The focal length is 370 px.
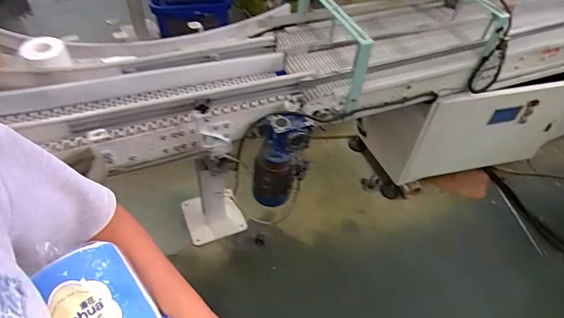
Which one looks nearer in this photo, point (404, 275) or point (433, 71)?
point (433, 71)

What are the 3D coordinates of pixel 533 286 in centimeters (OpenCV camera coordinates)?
(108.3, 54.9, 161.1)

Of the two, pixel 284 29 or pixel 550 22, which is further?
pixel 550 22

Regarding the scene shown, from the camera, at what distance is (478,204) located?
184.7 centimetres

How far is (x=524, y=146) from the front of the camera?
5.811ft

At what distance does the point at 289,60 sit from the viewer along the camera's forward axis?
48.12 inches

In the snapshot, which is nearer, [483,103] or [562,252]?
[483,103]

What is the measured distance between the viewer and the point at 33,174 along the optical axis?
0.324 m

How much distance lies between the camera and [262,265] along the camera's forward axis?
160.0 cm

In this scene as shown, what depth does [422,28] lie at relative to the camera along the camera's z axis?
4.484ft

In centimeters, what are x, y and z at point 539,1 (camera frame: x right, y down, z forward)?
(110.0, -67.3, 159.7)

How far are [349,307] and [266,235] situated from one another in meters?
0.456

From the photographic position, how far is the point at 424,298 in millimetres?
1579

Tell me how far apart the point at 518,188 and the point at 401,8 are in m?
1.139

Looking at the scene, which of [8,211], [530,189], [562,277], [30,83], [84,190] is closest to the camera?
[8,211]

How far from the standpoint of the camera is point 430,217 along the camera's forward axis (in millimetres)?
1816

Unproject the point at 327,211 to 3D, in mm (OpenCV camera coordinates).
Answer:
(221, 252, 1807)

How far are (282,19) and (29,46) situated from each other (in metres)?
0.762

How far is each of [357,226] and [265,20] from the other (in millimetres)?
1038

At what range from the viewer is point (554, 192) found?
1.899 meters

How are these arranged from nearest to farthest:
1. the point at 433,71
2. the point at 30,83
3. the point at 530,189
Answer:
the point at 30,83 → the point at 433,71 → the point at 530,189

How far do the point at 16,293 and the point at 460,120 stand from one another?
1590 millimetres

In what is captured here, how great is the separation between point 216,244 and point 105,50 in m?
0.873
